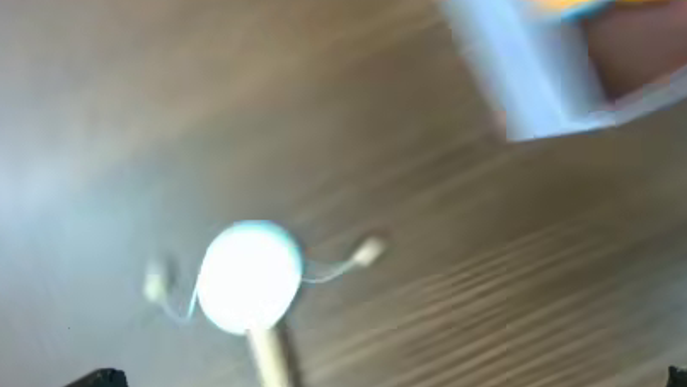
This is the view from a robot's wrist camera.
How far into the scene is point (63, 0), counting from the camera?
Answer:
Roughly 28.8 centimetres.
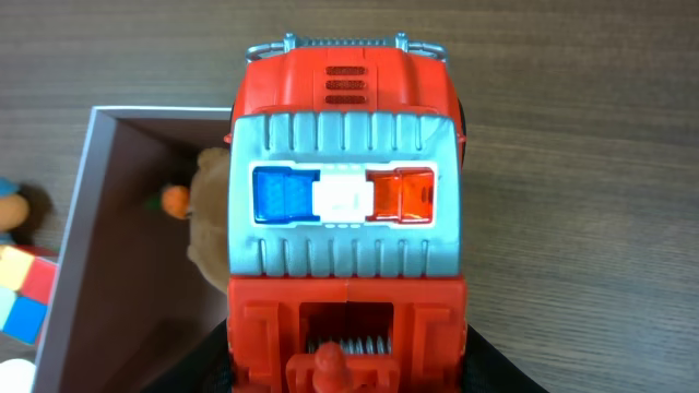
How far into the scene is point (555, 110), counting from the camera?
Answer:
Roughly 25.0 centimetres.
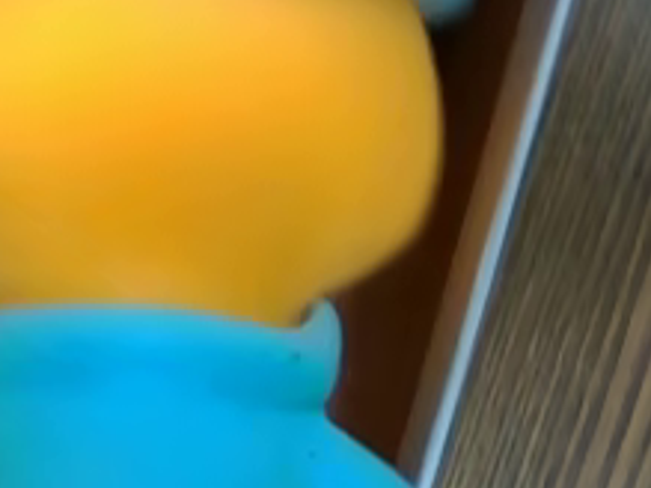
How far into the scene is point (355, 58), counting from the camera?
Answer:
Roughly 8.0 centimetres.
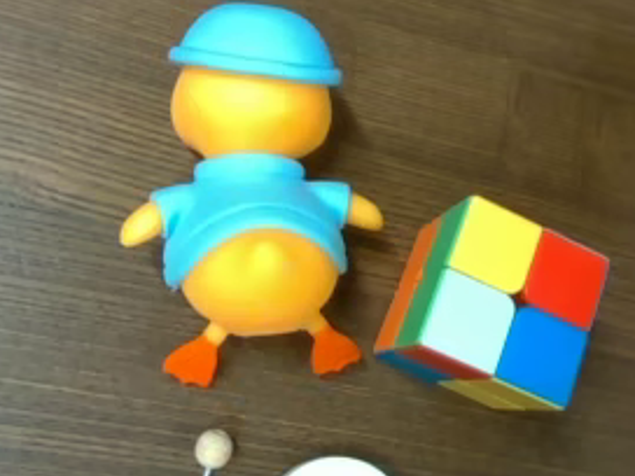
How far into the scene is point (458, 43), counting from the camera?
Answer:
Roughly 29.5 centimetres.
